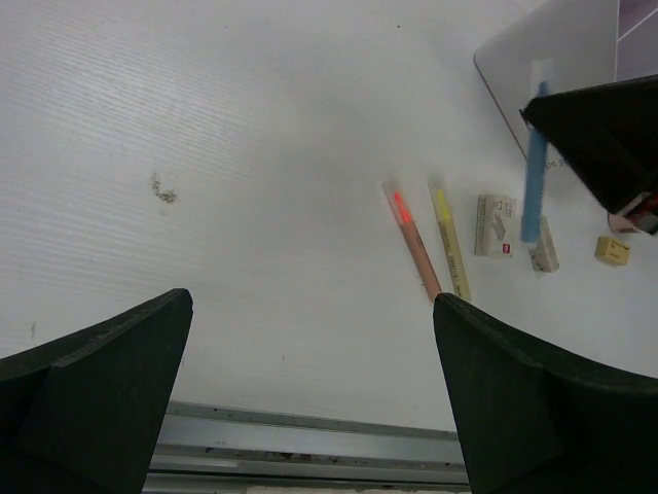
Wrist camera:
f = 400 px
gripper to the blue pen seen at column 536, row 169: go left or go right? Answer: right
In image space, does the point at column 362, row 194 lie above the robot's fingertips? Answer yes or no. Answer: yes
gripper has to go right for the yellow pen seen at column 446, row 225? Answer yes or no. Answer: yes
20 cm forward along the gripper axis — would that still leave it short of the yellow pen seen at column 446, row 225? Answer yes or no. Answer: no
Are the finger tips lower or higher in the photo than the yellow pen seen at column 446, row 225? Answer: lower
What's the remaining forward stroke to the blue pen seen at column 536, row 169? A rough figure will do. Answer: 11 cm
